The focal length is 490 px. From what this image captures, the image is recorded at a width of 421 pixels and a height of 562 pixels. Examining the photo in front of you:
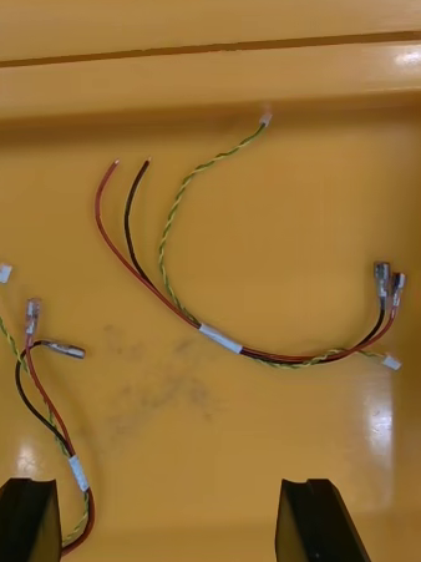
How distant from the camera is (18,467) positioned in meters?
0.263

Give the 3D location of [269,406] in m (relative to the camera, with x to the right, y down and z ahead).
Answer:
(0.031, 0.066, 0.264)

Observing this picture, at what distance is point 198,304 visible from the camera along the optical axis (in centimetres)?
24.1

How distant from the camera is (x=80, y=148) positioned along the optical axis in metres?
0.212

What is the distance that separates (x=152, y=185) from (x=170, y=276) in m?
0.044

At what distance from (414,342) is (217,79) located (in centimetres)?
17.6

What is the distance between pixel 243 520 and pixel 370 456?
80 mm

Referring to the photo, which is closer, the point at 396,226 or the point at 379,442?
the point at 396,226

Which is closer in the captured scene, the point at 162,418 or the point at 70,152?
the point at 70,152

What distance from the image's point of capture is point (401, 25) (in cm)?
14.9

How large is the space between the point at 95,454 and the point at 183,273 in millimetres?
112

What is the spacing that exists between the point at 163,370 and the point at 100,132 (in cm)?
12.1

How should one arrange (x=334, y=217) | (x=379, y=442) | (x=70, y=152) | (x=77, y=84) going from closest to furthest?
(x=77, y=84) < (x=70, y=152) < (x=334, y=217) < (x=379, y=442)

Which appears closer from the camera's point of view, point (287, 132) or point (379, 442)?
point (287, 132)

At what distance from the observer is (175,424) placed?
263 millimetres

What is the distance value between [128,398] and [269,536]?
0.399 ft

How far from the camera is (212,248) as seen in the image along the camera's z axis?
0.763 ft

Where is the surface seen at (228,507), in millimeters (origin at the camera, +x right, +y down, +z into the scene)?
(10, 127, 284)

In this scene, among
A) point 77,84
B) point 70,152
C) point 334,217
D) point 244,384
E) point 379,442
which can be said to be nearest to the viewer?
point 77,84

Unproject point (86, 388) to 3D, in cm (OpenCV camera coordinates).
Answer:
(-6.4, 5.5, 25.1)

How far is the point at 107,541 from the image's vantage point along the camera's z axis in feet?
0.933

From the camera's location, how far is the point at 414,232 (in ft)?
0.788

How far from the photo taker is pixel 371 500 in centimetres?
29.1
